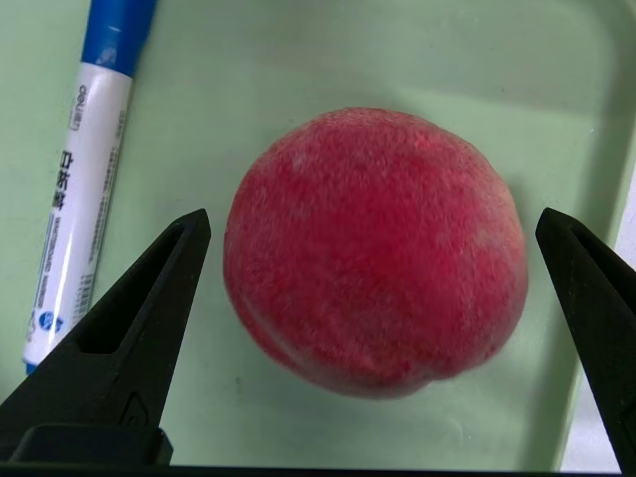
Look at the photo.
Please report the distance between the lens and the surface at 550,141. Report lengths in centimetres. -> 14.5
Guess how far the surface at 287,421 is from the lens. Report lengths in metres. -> 0.159
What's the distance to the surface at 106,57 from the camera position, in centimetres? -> 13.9
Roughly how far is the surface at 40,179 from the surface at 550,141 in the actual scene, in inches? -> 7.3
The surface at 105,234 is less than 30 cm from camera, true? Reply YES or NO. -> YES
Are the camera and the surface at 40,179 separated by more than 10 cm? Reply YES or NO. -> YES
